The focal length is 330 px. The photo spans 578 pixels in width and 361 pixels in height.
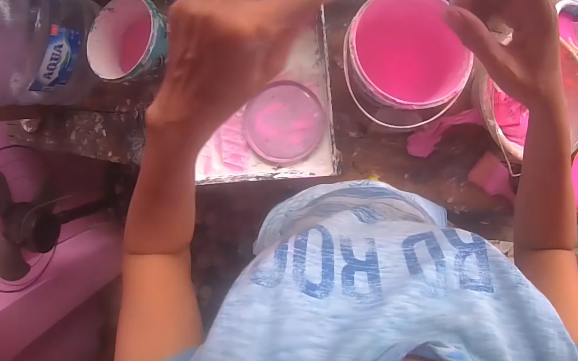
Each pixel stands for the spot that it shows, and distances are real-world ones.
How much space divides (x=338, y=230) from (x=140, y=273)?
0.185 m

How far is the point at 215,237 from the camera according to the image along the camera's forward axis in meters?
1.458

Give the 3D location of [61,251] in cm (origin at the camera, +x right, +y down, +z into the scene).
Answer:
(-81.3, 25.5, 94.3)

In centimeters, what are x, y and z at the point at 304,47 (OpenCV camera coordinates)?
(2.6, -25.1, 58.3)

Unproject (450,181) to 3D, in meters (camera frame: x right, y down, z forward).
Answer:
(0.322, 0.004, 0.603)

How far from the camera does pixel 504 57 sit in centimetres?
16.3

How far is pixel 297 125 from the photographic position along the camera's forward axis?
0.589m

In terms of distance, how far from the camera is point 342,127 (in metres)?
0.619

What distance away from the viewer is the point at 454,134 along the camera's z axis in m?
0.581

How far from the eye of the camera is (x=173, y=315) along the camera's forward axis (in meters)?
0.243

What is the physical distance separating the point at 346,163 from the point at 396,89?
18.4 centimetres

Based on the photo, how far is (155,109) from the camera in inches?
8.03

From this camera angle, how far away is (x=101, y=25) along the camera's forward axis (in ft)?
1.601

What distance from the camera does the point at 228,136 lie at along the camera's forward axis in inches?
24.34
